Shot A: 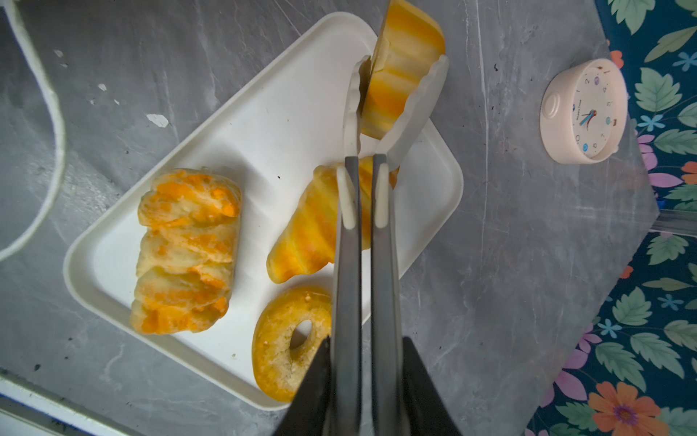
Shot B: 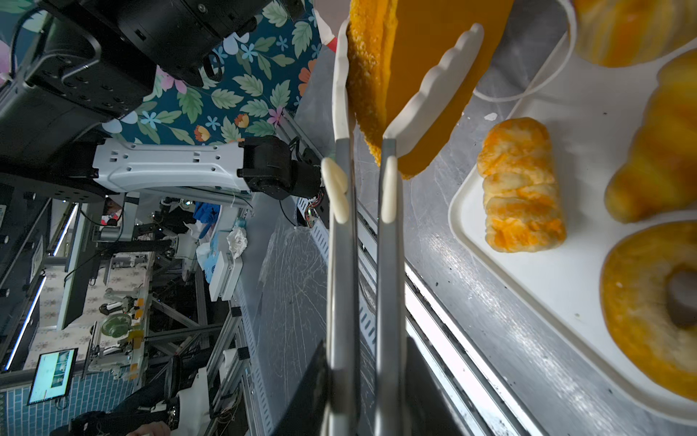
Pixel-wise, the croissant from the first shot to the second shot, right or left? Right.
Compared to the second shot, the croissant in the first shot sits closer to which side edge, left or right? Left.
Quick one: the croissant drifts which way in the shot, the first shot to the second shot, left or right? Right.
